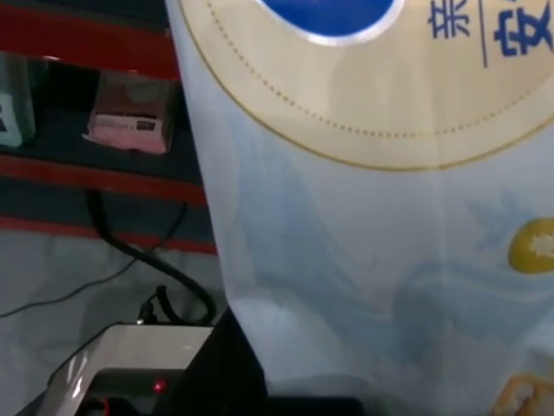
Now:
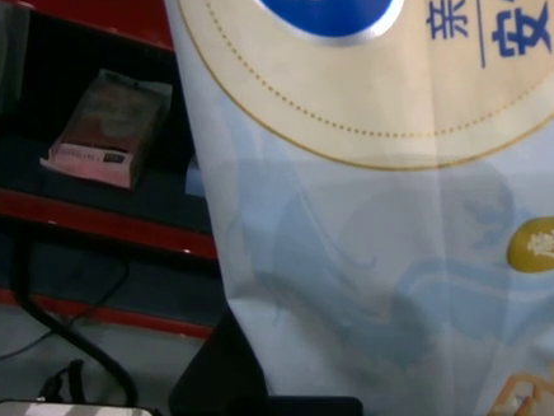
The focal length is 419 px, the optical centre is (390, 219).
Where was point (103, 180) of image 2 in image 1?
[141, 148]
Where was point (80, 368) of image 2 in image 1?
[165, 292]
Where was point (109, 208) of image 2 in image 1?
[153, 173]
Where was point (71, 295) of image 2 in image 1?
[144, 231]
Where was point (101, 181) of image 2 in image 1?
[139, 150]
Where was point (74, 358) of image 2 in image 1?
[158, 283]
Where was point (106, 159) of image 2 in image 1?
[139, 127]
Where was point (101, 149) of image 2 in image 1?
[132, 117]
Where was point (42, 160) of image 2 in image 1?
[84, 136]
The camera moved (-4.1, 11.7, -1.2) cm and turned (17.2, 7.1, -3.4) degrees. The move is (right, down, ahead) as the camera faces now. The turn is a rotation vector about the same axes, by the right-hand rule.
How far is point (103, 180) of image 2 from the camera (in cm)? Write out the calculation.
In image 1: (141, 148)
Lens distortion: small
With the camera's turn undone = (141, 148) rotated by (-17.2, -7.1, 3.4) degrees = (69, 257)
Disparity in y = 257 − 180 = 77 px
Pixels from centre = 257 − 219 = 38 px
Depth = (focal length × move down − pixels from centre × move ahead) ÷ disparity = (419 × 11.7 − 38 × (-1.2)) ÷ 77 = (4902.3 − (-45.6)) ÷ 77 = 4947.9 ÷ 77 = 64.3 cm
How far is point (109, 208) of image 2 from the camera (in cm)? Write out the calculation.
In image 1: (153, 173)
Lens distortion: small
With the camera's turn undone = (153, 173) rotated by (-17.2, -7.1, 3.4) degrees = (76, 284)
Disparity in y = 284 − 208 = 76 px
Pixels from centre = 284 − 219 = 65 px
Depth = (focal length × move down − pixels from centre × move ahead) ÷ disparity = (419 × 11.7 − 65 × (-1.2)) ÷ 76 = (4902.3 − (-78)) ÷ 76 = 4980.3 ÷ 76 = 65.5 cm
